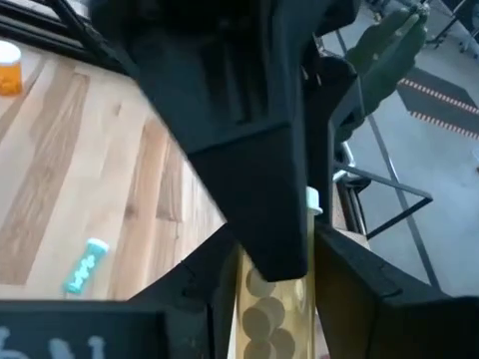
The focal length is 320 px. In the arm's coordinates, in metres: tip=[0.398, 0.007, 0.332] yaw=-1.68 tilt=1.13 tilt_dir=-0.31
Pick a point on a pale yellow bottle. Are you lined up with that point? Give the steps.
Pale yellow bottle: pixel (276, 304)
Going straight down, the gripper lands: below the picture
Offset right in the picture ≈ -0.003 m
Offset up in the picture ≈ -0.026 m (as if seen from straight overhead; perspective puts the point's pixel above the landing spot)
Picture right, in the arm's axes = (cos(yaw), sin(yaw)) = (cos(-1.68), sin(-1.68)) = (-0.109, -0.994)
Picture up, in the arm's axes = (-sin(yaw), cos(yaw)) = (0.994, -0.109)
Move = offset right · picture right + offset up · picture up = -0.003 · (-0.109, -0.994) + (-0.026) · (0.994, -0.109) = (-0.026, 0.006) m
Target = tip + move = (0.398, 0.007) + (-0.026, 0.006) = (0.372, 0.013) m
Distance to move = √((-0.026)² + 0.006²) = 0.027 m
Lined up (within 0.02 m)? 0.027 ≥ 0.02, so no
